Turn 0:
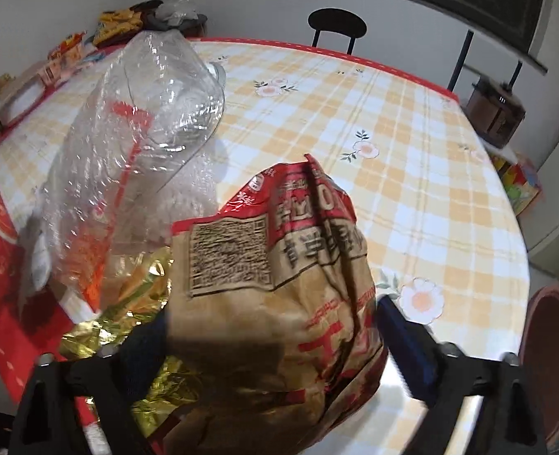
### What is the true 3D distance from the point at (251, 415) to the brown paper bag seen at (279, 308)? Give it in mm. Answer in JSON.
{"estimate_mm": 58}

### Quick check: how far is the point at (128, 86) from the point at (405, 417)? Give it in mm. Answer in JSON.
{"estimate_mm": 267}

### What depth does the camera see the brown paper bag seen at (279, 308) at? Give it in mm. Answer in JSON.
{"estimate_mm": 89}

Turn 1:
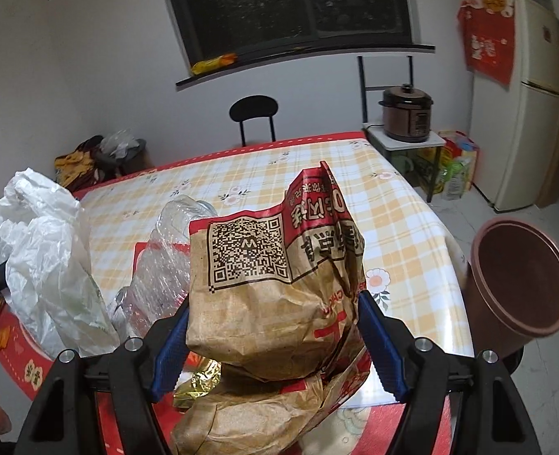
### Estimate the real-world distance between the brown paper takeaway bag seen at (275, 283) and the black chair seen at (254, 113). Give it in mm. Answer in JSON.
{"estimate_mm": 1168}

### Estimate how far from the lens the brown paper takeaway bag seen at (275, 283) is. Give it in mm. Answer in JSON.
{"estimate_mm": 94}

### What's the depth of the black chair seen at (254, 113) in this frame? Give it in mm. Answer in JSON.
{"estimate_mm": 1114}

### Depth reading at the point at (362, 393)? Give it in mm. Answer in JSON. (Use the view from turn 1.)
{"estimate_mm": 212}

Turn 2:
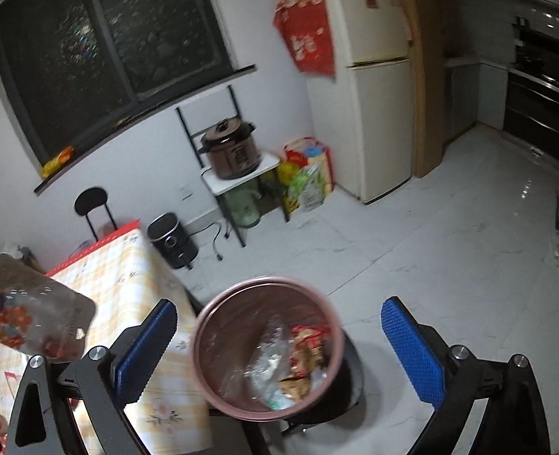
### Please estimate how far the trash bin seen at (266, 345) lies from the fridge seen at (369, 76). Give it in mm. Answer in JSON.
{"estimate_mm": 1204}

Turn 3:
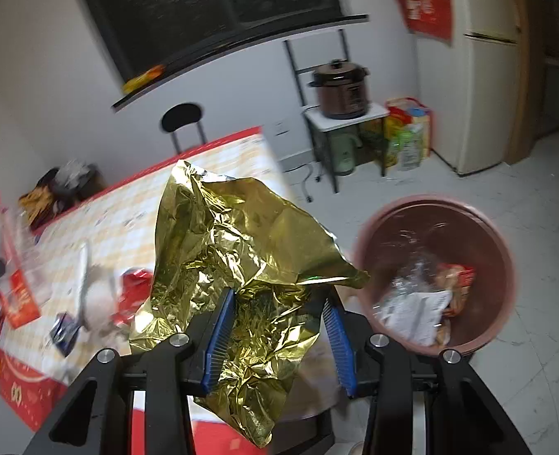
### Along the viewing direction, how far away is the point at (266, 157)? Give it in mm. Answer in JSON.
{"estimate_mm": 492}

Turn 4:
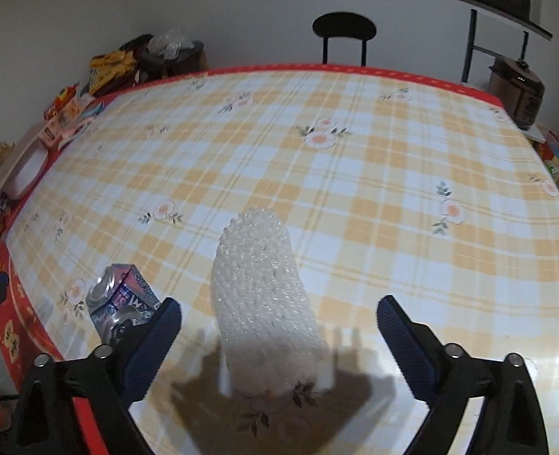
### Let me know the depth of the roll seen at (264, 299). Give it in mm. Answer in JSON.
{"estimate_mm": 145}

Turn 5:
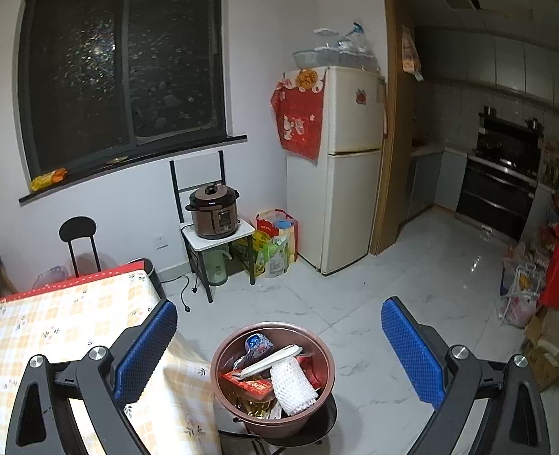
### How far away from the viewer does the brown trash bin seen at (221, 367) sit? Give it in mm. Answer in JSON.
{"estimate_mm": 481}

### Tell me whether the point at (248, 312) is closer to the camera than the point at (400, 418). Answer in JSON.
{"estimate": false}

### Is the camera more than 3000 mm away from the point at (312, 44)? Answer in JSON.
{"estimate": false}

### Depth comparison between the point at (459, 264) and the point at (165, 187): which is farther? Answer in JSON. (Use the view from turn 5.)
{"estimate": "point at (459, 264)"}

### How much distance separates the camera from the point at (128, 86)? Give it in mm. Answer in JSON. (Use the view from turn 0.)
{"estimate_mm": 102}

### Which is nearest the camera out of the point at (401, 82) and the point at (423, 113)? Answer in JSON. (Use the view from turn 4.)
{"estimate": "point at (423, 113)"}

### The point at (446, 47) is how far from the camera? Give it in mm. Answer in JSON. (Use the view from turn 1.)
{"estimate_mm": 1035}

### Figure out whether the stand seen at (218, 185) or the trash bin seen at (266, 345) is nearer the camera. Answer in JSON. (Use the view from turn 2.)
{"estimate": "trash bin"}

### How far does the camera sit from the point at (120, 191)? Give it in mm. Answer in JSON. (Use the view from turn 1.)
{"estimate_mm": 719}

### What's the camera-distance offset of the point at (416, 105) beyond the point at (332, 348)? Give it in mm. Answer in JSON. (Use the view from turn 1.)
{"estimate_mm": 888}

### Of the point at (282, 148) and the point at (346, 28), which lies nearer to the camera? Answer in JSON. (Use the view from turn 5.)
{"estimate": "point at (346, 28)"}

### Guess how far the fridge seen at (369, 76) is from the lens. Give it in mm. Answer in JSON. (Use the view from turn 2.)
{"estimate_mm": 1021}

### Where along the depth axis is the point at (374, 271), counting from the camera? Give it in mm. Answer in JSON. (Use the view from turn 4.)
{"estimate_mm": 196}

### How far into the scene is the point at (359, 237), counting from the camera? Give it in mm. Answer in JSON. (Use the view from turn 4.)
{"estimate_mm": 215}

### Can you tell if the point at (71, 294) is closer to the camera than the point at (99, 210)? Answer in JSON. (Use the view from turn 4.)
{"estimate": true}

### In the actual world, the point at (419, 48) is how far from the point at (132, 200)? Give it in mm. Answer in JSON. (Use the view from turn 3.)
{"estimate_mm": 1634}

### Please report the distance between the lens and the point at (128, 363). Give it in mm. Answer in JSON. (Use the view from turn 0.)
{"estimate_mm": 62}

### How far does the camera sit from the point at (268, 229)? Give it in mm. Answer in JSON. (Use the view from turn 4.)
{"estimate_mm": 177}

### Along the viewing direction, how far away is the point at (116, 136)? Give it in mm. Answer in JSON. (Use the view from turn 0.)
{"estimate_mm": 107}

